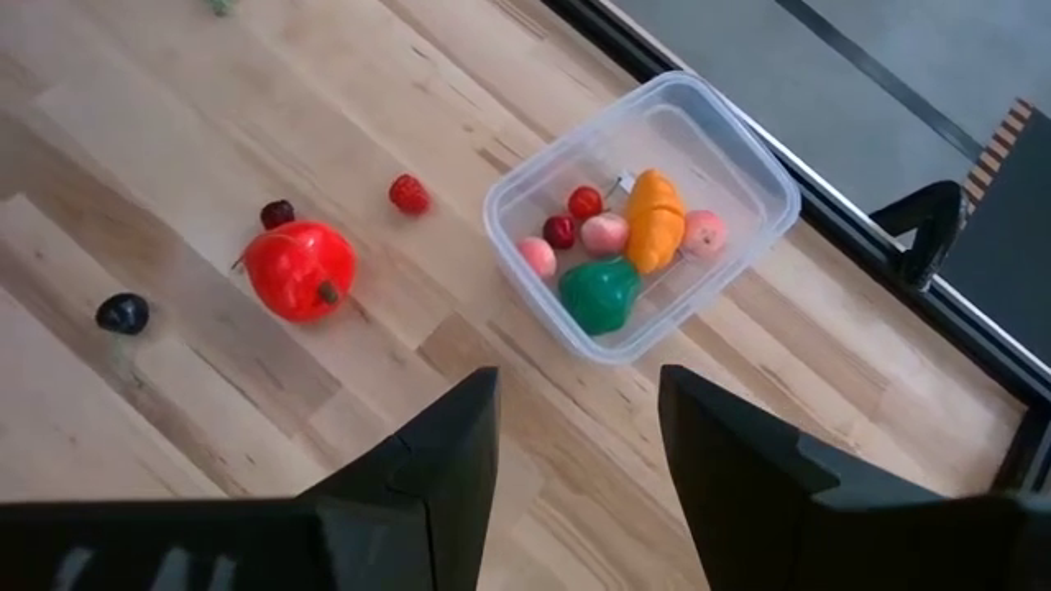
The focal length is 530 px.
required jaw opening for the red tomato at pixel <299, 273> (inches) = 2.3
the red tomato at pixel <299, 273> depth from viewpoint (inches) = 11.7
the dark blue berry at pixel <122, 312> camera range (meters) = 0.303
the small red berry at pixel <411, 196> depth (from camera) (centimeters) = 35.2
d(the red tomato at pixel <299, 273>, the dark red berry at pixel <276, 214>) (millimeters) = 62
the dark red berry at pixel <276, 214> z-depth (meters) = 0.334
